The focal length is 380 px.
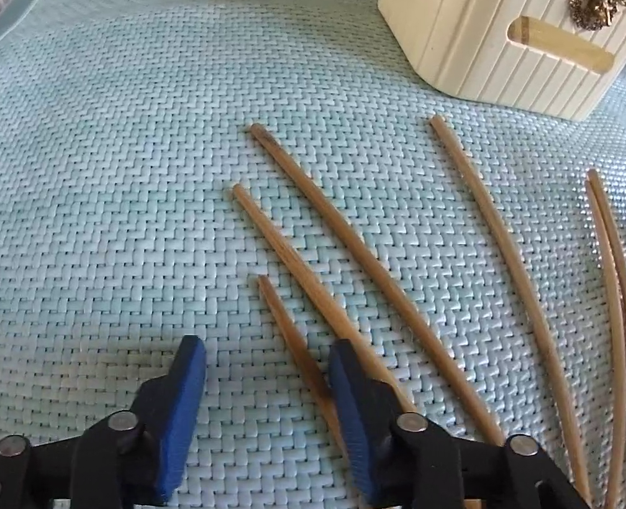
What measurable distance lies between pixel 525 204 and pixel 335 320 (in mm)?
123

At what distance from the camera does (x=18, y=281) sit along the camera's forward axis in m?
0.121

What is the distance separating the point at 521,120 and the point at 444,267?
0.136 m

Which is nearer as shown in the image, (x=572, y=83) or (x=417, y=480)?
(x=417, y=480)

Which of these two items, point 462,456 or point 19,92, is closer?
point 462,456

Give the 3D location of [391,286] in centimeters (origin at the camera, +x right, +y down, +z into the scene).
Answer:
(3.0, 1.2, 14.2)

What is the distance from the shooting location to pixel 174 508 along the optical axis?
0.320 feet

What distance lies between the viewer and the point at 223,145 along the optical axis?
165 mm

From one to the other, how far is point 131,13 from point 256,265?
215 millimetres

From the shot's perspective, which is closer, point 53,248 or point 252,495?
point 252,495

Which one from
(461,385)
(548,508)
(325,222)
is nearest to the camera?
(548,508)

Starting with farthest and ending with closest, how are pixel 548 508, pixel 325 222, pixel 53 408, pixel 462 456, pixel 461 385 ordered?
pixel 325 222 → pixel 461 385 → pixel 53 408 → pixel 462 456 → pixel 548 508

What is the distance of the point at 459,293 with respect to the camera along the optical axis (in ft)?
0.485

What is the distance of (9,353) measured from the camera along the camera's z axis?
0.108 metres

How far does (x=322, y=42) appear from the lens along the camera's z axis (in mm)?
214

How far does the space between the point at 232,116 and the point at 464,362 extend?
0.488 ft

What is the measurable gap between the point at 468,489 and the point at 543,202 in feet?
0.533

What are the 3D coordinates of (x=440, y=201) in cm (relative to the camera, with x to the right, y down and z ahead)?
(5.9, -2.4, 16.9)

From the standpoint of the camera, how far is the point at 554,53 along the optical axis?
6.75 inches

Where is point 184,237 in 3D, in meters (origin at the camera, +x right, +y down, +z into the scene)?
(-0.049, -0.007, 0.142)

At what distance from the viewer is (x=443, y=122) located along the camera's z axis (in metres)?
0.189

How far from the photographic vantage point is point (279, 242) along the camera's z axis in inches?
5.68

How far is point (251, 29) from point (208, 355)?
0.650ft
